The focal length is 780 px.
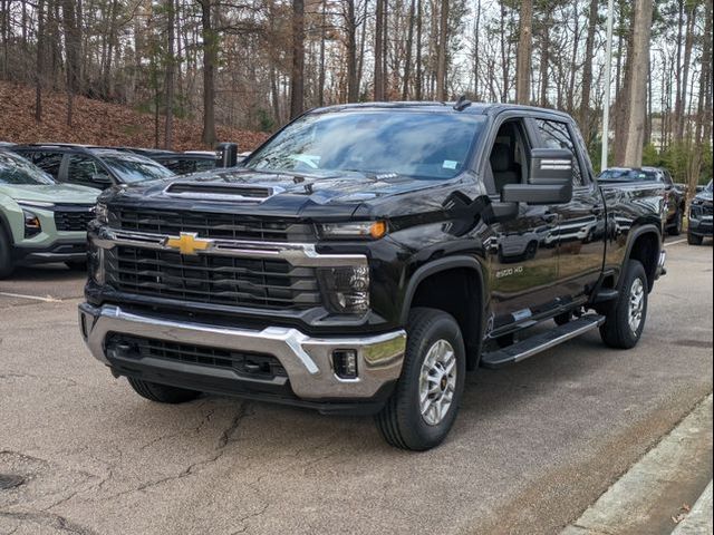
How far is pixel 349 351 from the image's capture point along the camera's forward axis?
3.95 metres

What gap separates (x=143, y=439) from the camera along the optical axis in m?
4.72

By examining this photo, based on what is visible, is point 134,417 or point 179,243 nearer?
point 179,243

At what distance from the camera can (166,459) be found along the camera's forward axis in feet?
14.5

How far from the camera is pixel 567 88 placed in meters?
49.6

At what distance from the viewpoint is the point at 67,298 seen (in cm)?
954

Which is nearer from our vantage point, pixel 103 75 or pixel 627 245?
pixel 627 245

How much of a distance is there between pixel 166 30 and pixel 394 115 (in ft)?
64.8

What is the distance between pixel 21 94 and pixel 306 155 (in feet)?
88.3

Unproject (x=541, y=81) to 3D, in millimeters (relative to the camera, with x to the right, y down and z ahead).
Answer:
(11099, -11166, 47188)

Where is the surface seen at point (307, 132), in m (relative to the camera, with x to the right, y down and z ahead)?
(-0.37, -1.01, 5.86)

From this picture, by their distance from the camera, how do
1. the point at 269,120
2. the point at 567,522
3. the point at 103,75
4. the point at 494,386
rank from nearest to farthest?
the point at 567,522
the point at 494,386
the point at 103,75
the point at 269,120

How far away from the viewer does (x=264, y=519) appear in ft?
12.1

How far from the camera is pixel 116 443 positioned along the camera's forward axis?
4.64 meters

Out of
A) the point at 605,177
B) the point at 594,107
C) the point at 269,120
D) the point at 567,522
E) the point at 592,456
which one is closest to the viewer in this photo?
the point at 567,522

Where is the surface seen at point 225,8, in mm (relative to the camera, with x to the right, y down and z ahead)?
(-4269, -8446, 25562)

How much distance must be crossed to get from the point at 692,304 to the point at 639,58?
12938mm

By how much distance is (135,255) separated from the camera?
4426mm

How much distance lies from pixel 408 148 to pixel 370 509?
248cm

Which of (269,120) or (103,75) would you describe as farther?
(269,120)

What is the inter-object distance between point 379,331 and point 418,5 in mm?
42053

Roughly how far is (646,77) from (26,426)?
20.4 m

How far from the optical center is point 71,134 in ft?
89.5
